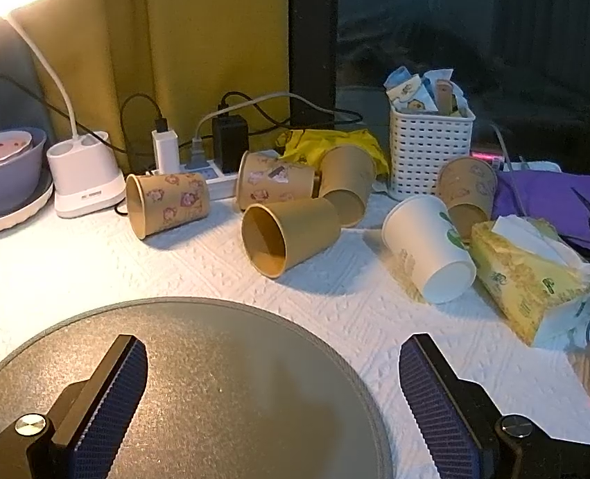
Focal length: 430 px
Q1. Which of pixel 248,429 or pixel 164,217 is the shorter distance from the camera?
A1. Pixel 248,429.

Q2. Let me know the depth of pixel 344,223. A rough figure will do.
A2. 46 cm.

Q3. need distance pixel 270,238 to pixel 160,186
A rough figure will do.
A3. 13 cm.

